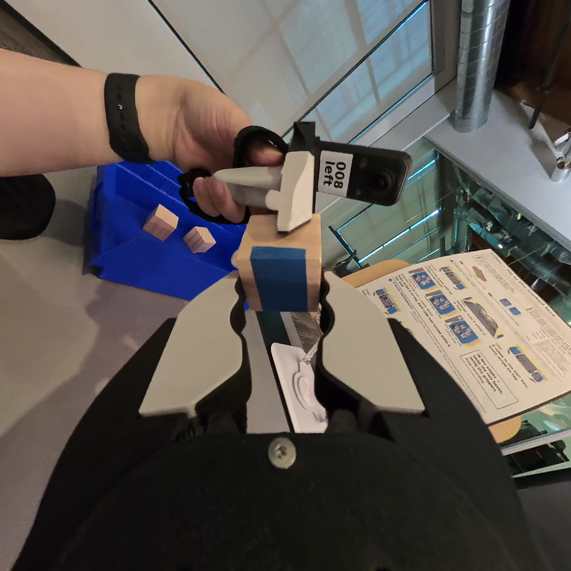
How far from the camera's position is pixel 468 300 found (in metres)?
0.455

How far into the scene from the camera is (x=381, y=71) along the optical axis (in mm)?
2631

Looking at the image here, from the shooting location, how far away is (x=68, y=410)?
0.694 feet

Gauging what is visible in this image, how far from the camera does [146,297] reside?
0.341 m

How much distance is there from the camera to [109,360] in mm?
259

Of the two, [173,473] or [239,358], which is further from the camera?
[239,358]

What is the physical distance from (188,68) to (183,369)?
9.526 feet

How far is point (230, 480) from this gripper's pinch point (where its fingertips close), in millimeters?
109

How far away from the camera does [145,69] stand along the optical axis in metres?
2.004

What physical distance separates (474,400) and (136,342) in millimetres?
490

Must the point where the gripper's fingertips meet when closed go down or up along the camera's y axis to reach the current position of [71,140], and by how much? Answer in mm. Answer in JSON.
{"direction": "up", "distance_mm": 107}

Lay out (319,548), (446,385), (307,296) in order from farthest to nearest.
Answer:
1. (307,296)
2. (446,385)
3. (319,548)

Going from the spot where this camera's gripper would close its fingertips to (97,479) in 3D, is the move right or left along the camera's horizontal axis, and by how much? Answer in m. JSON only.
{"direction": "left", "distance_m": 0.038}

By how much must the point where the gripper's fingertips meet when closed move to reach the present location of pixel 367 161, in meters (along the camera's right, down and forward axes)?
(0.073, -0.102, 0.064)

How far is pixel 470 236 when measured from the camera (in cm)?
475.8

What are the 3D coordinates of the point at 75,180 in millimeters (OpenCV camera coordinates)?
(-309, -154, 354)

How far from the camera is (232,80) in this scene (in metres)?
2.270

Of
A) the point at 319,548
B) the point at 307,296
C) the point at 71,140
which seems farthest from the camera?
the point at 71,140

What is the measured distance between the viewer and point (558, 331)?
0.433 m

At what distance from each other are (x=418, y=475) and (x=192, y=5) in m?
2.920

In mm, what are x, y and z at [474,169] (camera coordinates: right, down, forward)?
(2046, -1252, 2597)

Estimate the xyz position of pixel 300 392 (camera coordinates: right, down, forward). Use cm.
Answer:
(3.2, 23.1, 51.6)

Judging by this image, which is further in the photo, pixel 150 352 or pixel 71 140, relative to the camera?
pixel 71 140

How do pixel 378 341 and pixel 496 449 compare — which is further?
pixel 378 341

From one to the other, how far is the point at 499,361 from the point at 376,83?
3.424 metres

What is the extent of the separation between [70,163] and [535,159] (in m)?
3.554

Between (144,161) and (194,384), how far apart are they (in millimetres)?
227
